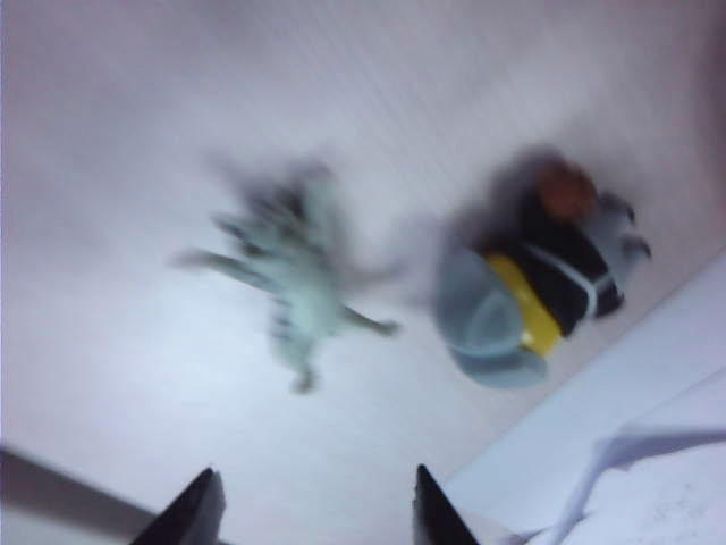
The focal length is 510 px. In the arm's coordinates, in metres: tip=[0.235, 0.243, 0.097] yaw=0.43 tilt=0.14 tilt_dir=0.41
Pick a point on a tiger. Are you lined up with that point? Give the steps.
Tiger: at (289, 267)
Going straight down, the gripper lands at: (314, 315)
Offset right in the picture ≈ -0.005 m
Offset up in the picture ≈ 0.015 m
Picture right, in the arm's axes = (cos(yaw), sin(yaw)) = (cos(0.43), sin(0.43)) = (0.909, 0.417)
Picture up, in the arm's axes = (-sin(yaw), cos(yaw)) = (-0.417, 0.909)
Move = offset right × picture right + offset up × picture up = -0.005 × (0.909, 0.417) + 0.015 × (-0.417, 0.909) = (-0.011, 0.012) m
New position = tip + move = (0.235, 0.243) + (-0.011, 0.012) = (0.224, 0.255) m
Length of the move = √((-0.011)² + 0.012²) = 0.016 m
Lined up (within 0.02 m)? 0.016 < 0.02, so yes
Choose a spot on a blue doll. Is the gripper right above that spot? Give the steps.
Blue doll: at (533, 290)
Going straight down, the gripper lands at: (314, 315)
Offset right in the picture ≈ 0.056 m
Offset up in the picture ≈ 0.009 m
Picture right, in the arm's axes = (cos(yaw), sin(yaw)) = (cos(0.43), sin(0.43)) = (0.909, 0.417)
Picture up, in the arm's axes = (-sin(yaw), cos(yaw)) = (-0.417, 0.909)
Move = offset right × picture right + offset up × picture up = 0.056 × (0.909, 0.417) + 0.009 × (-0.417, 0.909) = (0.047, 0.032) m
New position = tip + move = (0.235, 0.243) + (0.047, 0.032) = (0.282, 0.275) m
Length of the move = √(0.047² + 0.032²) = 0.057 m
Lined up (within 0.02 m)? 0.057 ≥ 0.02, so no
